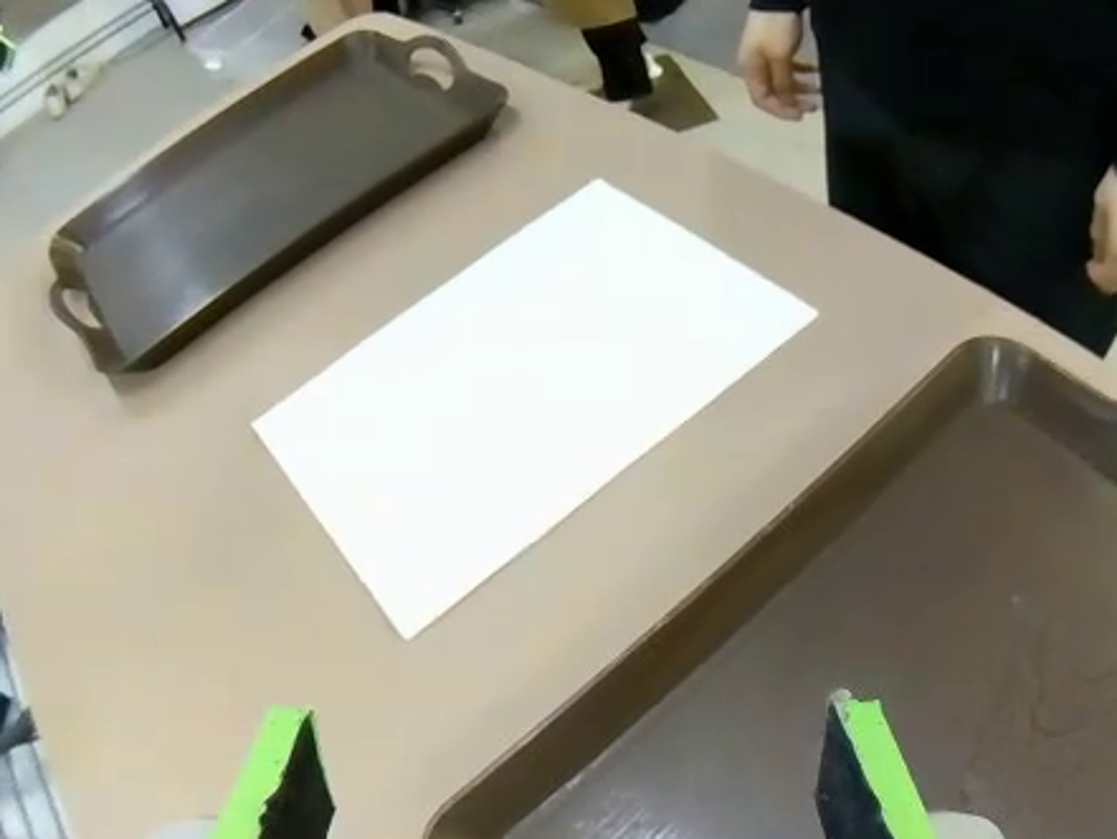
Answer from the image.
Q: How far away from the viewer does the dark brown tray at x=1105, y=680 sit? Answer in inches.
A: From the viewpoint of this photo, the dark brown tray at x=1105, y=680 is 14 in away.
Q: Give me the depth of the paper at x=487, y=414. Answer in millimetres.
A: The paper at x=487, y=414 sits 535 mm from the camera.
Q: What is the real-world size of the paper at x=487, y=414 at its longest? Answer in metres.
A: The overall length of the paper at x=487, y=414 works out to 0.30 m.
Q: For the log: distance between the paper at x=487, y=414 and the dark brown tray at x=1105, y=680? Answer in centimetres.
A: The real-world distance between the paper at x=487, y=414 and the dark brown tray at x=1105, y=680 is approximately 36 cm.
